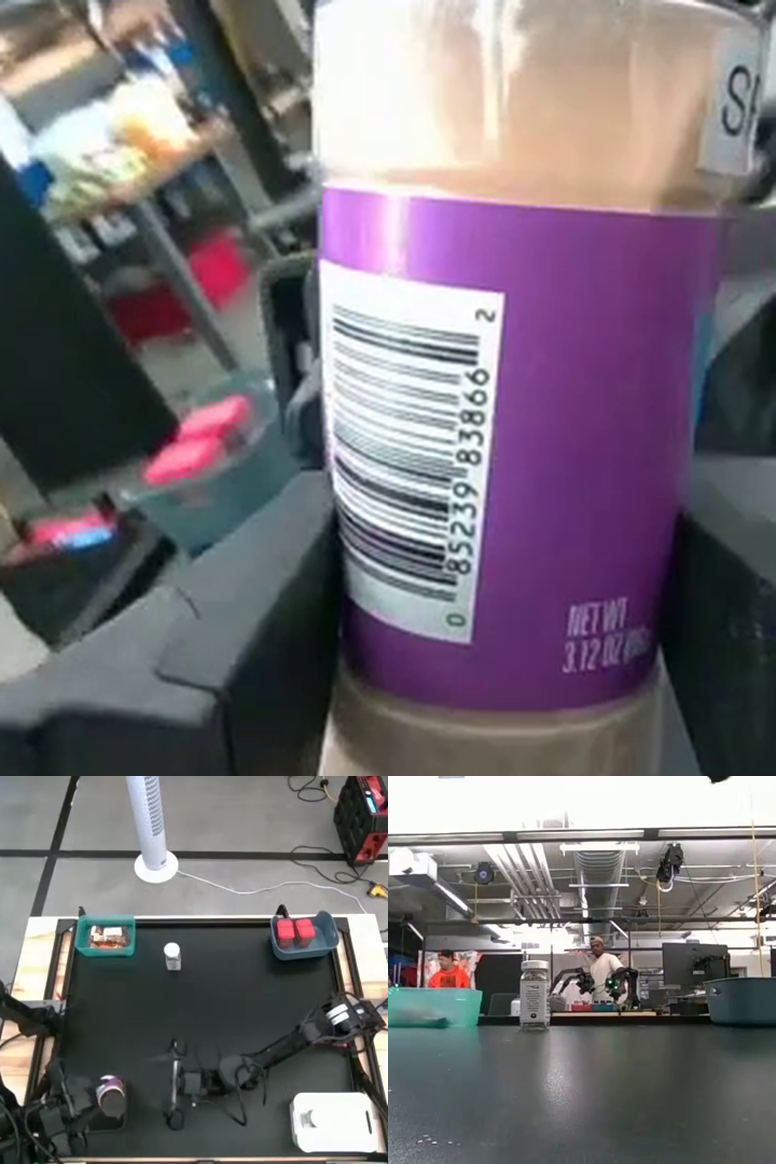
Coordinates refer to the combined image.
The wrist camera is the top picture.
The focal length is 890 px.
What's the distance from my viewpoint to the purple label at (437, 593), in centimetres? It's 8.3 cm away.
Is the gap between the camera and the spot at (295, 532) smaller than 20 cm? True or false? True.
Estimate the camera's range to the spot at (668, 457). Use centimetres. Looks like 8.4 cm.
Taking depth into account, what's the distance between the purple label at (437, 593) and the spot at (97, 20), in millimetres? That's roughly 5373 mm.
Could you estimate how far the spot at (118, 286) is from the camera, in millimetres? 3544 mm or so.
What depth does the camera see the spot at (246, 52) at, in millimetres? The spot at (246, 52) sits about 1268 mm away.
